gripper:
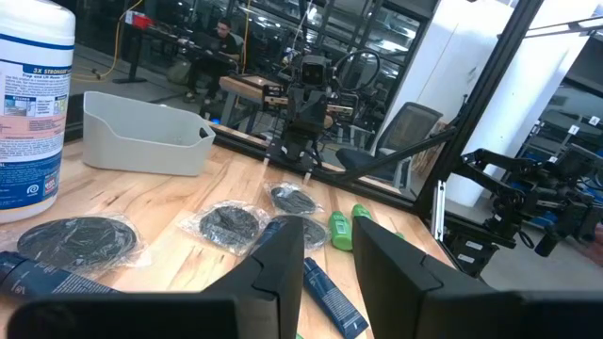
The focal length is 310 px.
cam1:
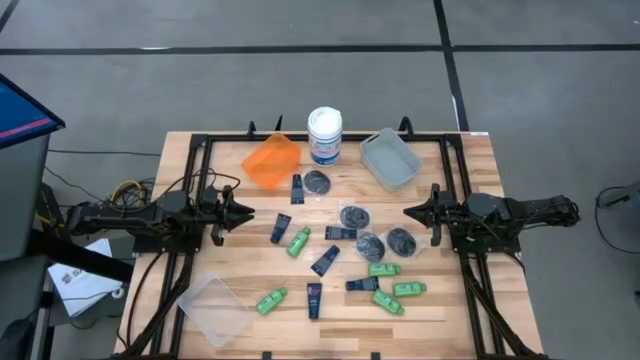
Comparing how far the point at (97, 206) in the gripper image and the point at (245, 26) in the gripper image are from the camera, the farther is the point at (245, 26) in the gripper image.
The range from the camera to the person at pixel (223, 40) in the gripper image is 12.7 feet.
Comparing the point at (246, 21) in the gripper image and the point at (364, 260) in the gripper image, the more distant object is the point at (246, 21) in the gripper image.
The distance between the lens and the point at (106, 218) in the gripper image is 1.1 feet.
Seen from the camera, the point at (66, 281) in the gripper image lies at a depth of 0.8 feet.
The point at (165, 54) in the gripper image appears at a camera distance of 13.5 feet.
